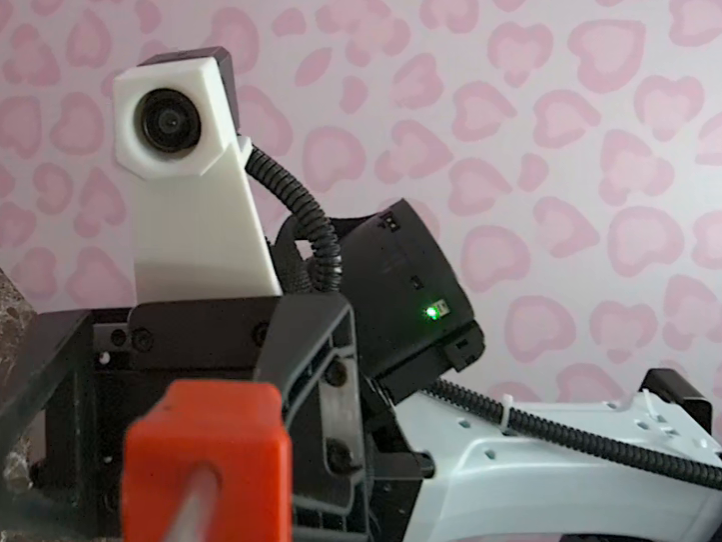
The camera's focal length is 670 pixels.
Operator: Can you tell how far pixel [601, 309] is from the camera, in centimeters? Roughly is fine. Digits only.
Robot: 80
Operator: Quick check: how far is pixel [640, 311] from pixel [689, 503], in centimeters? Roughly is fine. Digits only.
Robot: 43
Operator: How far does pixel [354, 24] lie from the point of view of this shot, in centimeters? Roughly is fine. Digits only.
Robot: 73
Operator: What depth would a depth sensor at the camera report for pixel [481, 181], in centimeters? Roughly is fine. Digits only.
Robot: 77
